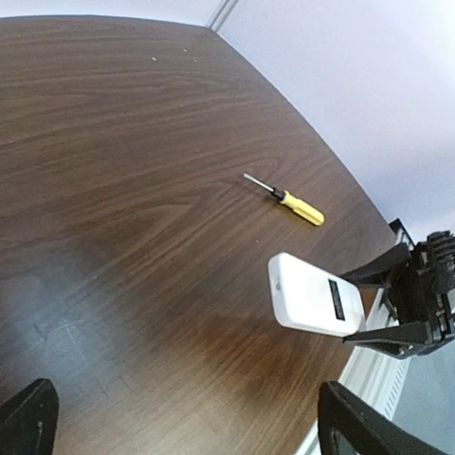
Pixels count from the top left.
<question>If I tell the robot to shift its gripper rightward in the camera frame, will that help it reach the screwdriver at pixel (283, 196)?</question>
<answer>yes</answer>
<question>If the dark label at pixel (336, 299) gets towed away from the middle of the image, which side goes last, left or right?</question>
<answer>left</answer>
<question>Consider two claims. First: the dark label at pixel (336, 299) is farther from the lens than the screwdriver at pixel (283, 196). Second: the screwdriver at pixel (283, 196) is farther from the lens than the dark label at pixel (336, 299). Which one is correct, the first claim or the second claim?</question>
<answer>the second claim</answer>
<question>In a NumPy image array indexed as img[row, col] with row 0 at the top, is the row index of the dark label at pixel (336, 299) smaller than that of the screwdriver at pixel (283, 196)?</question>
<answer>no</answer>
